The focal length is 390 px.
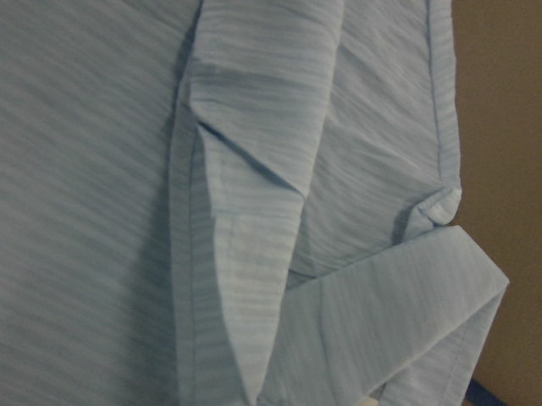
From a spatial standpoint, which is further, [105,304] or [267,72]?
[267,72]

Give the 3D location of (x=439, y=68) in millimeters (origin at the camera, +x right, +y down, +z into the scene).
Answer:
(84, -67, 196)

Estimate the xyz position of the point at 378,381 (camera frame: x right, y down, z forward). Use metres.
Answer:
(0.044, 0.074, 0.160)

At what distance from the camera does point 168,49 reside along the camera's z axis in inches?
6.07

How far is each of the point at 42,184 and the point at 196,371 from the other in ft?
0.27

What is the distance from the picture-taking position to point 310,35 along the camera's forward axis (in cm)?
16.6

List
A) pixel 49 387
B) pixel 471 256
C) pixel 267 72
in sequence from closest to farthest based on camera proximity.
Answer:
pixel 49 387, pixel 267 72, pixel 471 256

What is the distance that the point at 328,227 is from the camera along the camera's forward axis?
0.544 ft

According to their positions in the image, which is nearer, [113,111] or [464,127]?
[113,111]

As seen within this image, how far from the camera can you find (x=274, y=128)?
0.511ft

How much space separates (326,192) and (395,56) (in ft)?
0.26

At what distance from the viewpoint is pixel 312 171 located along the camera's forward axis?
0.17 m

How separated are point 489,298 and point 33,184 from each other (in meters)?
0.19

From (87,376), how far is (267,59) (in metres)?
0.13

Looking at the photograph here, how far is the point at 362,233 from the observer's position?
0.559ft

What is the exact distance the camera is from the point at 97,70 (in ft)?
0.47

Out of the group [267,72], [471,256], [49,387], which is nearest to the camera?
[49,387]

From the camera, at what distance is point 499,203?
0.642ft

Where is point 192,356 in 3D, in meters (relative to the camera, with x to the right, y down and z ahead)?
(-0.028, 0.055, 0.140)

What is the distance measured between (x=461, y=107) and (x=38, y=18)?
0.19 m

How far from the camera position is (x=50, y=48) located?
139 millimetres

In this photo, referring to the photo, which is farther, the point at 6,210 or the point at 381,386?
the point at 381,386
